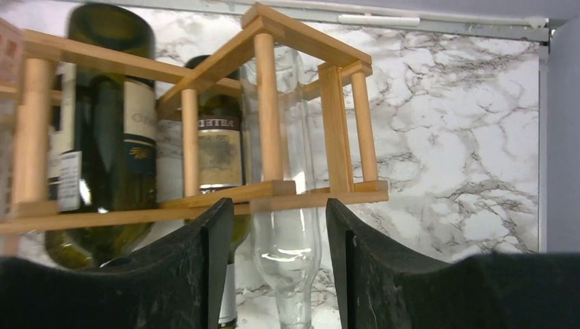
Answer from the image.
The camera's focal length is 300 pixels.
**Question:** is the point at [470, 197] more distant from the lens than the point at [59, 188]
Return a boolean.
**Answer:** true

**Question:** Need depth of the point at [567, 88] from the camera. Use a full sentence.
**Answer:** The camera is separated from the point at [567, 88] by 0.416 m.

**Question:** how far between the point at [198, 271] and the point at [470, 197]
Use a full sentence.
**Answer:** The point at [198, 271] and the point at [470, 197] sit about 0.409 m from each other.

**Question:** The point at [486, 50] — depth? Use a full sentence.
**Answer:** From the viewpoint of this photo, the point at [486, 50] is 0.425 m away.

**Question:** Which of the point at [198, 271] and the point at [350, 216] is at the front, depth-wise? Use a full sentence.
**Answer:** Of the point at [350, 216] and the point at [198, 271], the one nearer the lens is the point at [198, 271].

